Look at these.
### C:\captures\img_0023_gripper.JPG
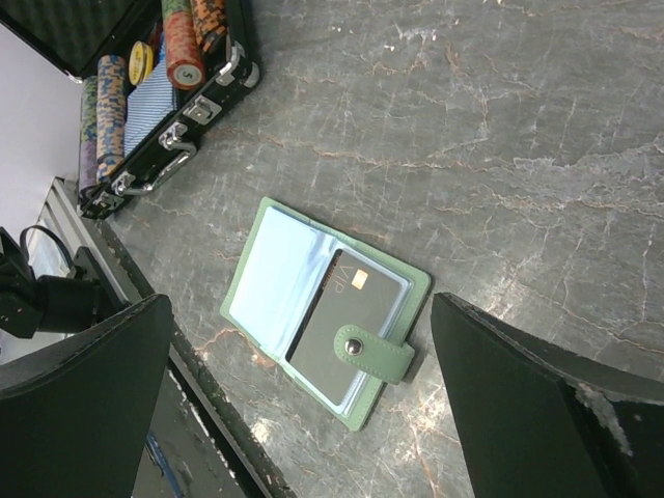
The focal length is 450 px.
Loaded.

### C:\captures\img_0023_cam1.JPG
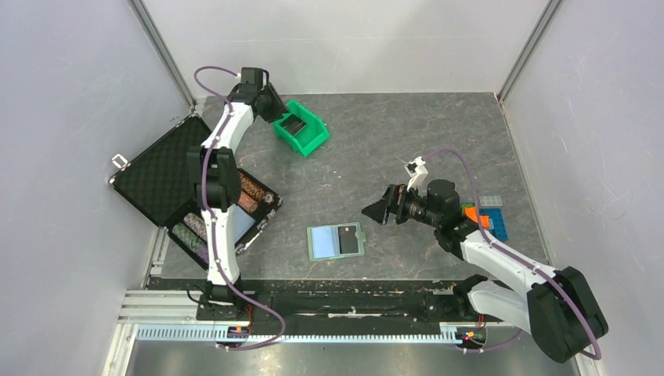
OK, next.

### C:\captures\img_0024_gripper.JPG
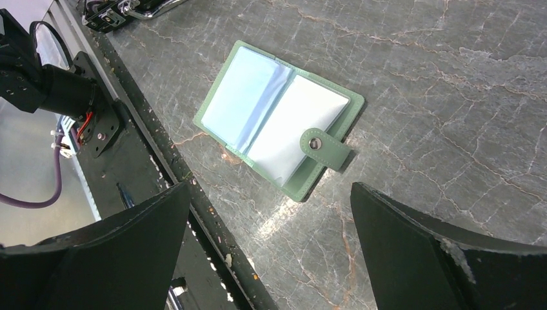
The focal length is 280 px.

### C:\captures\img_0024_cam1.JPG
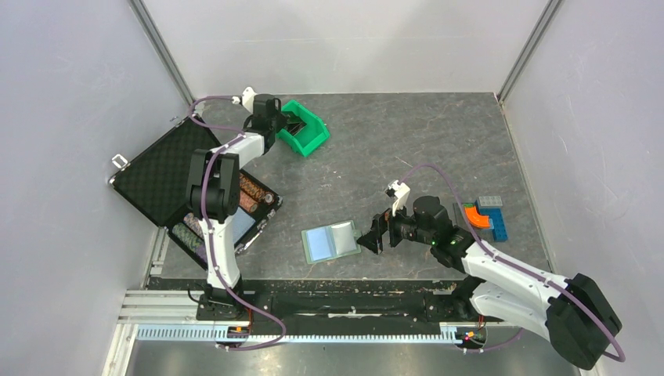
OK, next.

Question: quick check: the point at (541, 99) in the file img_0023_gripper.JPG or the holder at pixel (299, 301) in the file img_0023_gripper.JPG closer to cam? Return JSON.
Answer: {"value": "point at (541, 99) in the file img_0023_gripper.JPG"}

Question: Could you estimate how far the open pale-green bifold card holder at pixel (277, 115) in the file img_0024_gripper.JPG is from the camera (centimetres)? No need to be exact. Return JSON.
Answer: {"value_cm": 26}

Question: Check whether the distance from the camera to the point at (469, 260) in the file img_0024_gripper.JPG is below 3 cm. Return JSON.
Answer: {"value": false}

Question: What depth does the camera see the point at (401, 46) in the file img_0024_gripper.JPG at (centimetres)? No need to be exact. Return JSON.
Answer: {"value_cm": 22}

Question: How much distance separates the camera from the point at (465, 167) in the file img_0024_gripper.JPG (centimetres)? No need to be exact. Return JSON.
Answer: {"value_cm": 19}

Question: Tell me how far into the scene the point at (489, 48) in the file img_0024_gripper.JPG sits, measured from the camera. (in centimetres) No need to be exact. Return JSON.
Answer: {"value_cm": 20}

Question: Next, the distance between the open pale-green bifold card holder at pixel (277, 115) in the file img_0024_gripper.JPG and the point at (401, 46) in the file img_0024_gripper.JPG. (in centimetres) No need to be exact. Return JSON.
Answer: {"value_cm": 12}

